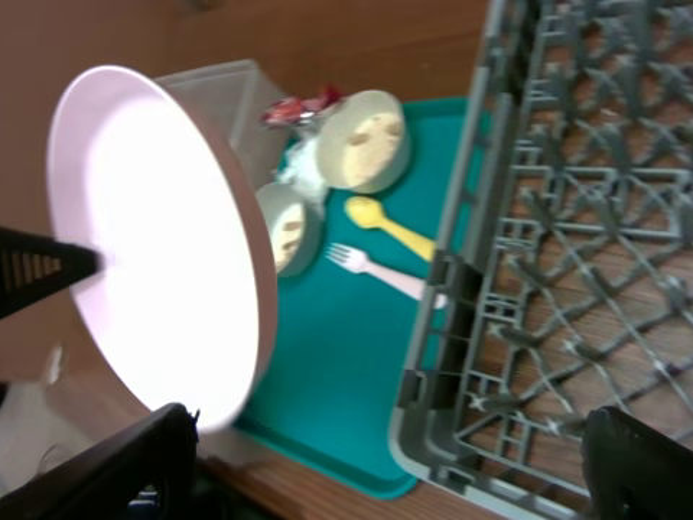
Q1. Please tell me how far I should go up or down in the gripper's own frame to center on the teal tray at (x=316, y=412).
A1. down by 29.3 cm

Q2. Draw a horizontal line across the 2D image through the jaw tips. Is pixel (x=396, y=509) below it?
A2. yes

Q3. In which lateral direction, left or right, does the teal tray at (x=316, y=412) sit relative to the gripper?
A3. left

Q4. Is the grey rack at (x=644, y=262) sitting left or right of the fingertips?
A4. right

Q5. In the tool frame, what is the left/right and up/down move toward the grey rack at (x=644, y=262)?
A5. right by 19.7 cm, down by 8.2 cm

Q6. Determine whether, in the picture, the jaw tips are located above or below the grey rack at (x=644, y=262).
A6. below

